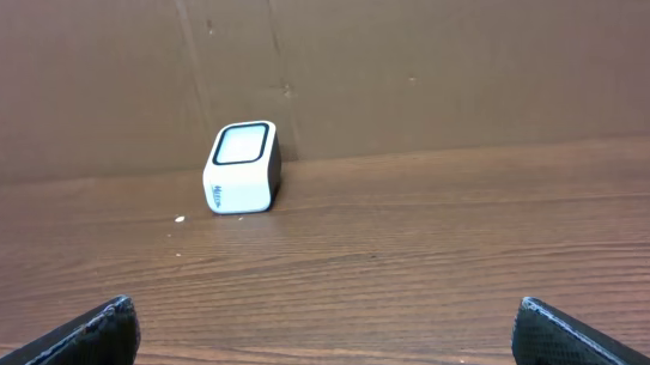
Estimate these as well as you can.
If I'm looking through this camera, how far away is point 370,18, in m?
That's 0.541 m.
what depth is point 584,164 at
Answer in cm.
Maybe 50.5 cm.
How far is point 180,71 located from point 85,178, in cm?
It's about 30.0 cm.
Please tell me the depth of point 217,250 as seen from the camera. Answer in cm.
Close to 45.1 cm.
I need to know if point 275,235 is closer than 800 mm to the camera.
Yes.
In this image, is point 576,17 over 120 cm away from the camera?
No.
